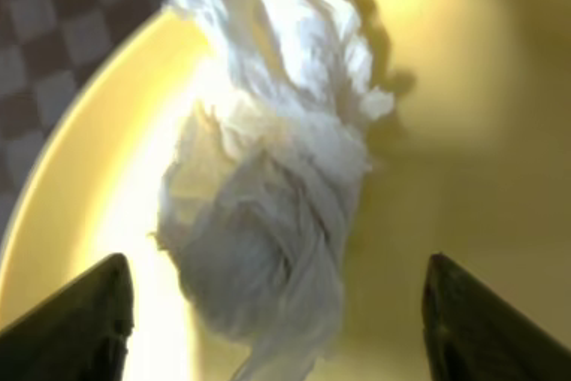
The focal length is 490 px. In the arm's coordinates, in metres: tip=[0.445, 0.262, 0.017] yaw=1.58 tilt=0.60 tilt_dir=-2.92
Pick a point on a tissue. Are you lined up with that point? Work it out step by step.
Tissue: pixel (265, 174)
Going straight down, the gripper lands at: (271, 298)
Offset right in the picture ~ 0.000 m
Offset up in the picture ~ 0.024 m
Picture right, in the arm's axes = (cos(yaw), sin(yaw)) = (cos(1.58), sin(1.58)) = (-0.009, 1.000)
Picture up, in the arm's axes = (-sin(yaw), cos(yaw)) = (-1.000, -0.009)
Move = offset right * picture right + offset up * picture up = 0.000 * (-0.009, 1.000) + 0.024 * (-1.000, -0.009) = (-0.024, 0.000) m
Goal = tip + move = (0.445, 0.262) + (-0.024, 0.000) = (0.421, 0.262) m
Distance to move = sqrt((-0.024)**2 + 0.000**2) = 0.024 m
Lined up (within 0.02 m)? 0.024 >= 0.02, so no
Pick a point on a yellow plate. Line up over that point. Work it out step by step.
Yellow plate: pixel (564, 39)
Going straight down, the gripper lands at: (271, 298)
Offset right in the picture ~ 0.061 m
Offset up in the picture ~ 0.053 m
Picture right, in the arm's axes = (cos(yaw), sin(yaw)) = (cos(1.58), sin(1.58)) = (-0.009, 1.000)
Picture up, in the arm's axes = (-sin(yaw), cos(yaw)) = (-1.000, -0.009)
Move = offset right * picture right + offset up * picture up = 0.061 * (-0.009, 1.000) + 0.053 * (-1.000, -0.009) = (-0.054, 0.061) m
Goal = tip + move = (0.445, 0.262) + (-0.054, 0.061) = (0.391, 0.323) m
Distance to move = sqrt((-0.054)**2 + 0.061**2) = 0.081 m
Lined up already (within 0.02 m)? 0.081 >= 0.02, so no
